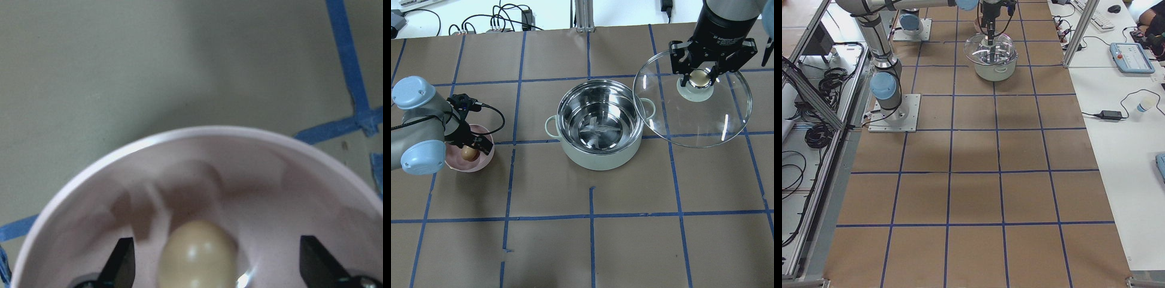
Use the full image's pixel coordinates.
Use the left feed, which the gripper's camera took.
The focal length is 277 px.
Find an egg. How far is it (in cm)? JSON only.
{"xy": [197, 255], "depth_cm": 14.2}
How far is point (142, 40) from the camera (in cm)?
15.5
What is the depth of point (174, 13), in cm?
15.4
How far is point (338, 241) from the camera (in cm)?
16.4
